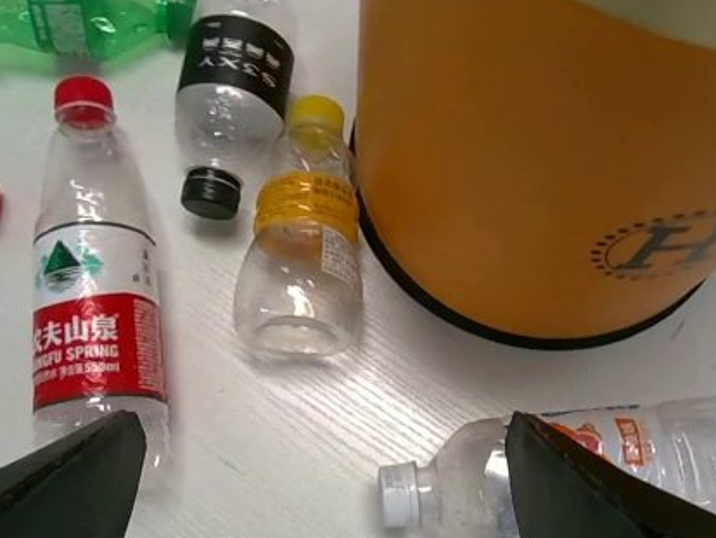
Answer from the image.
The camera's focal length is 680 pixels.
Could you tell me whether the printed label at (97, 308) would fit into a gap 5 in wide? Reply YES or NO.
YES.
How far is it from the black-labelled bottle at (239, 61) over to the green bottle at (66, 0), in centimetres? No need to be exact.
12
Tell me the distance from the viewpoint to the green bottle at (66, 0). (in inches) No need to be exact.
15
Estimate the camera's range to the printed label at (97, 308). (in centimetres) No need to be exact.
33
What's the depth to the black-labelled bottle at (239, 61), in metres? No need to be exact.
0.36
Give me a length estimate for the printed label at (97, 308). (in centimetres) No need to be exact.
9
